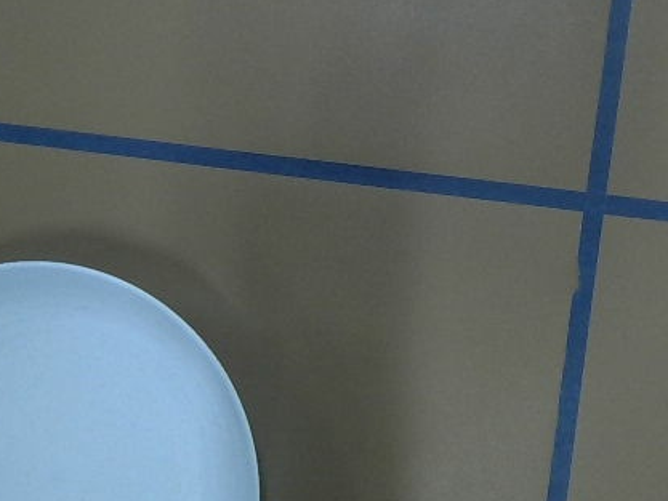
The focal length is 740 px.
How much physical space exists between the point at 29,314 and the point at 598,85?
0.32 metres

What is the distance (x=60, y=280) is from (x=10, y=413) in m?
0.08

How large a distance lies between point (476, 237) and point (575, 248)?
0.05 m

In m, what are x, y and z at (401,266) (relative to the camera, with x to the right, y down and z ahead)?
(0.035, 0.008, 0.385)

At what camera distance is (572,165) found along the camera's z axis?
1.218 ft

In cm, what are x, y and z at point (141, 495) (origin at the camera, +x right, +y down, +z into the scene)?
(-10.1, 12.9, 40.2)

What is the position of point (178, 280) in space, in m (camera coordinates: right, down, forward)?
(-0.083, 0.016, 0.404)

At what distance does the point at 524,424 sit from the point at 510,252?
8.9 cm

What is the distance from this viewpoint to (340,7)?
0.39 metres

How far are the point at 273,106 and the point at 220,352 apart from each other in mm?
134

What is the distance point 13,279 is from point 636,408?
1.066 feet

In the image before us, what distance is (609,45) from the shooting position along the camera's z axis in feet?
1.21

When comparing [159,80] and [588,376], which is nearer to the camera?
[588,376]

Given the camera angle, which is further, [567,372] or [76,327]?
[76,327]

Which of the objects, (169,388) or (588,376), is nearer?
(588,376)

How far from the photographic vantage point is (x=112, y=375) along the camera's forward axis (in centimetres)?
40.5

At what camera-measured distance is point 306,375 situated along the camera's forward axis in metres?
0.39

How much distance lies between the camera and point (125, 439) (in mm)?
404

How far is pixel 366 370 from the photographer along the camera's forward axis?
38.8 centimetres

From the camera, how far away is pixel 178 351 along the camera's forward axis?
0.39m

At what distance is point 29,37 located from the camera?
16.39 inches
